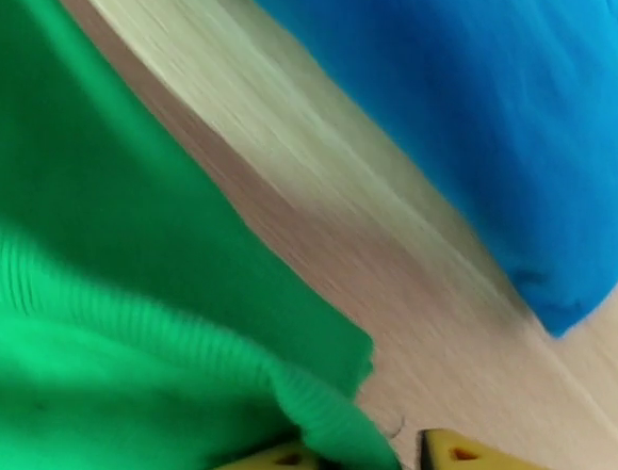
Depth-wise, of the surface at (417, 81) and the surface at (285, 136), the nearer is the surface at (417, 81).
